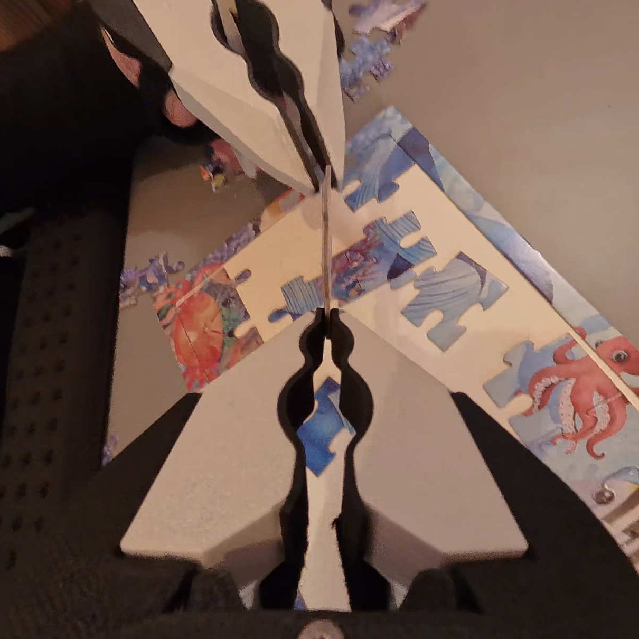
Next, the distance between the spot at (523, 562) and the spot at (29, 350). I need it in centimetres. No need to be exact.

37 centimetres

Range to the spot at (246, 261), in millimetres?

300 millimetres

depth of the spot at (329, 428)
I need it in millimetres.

235 millimetres

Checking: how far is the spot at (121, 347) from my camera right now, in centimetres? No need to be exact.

32 centimetres

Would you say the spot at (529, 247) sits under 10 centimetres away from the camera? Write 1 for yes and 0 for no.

0

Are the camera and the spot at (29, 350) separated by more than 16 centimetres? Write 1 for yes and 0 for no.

1

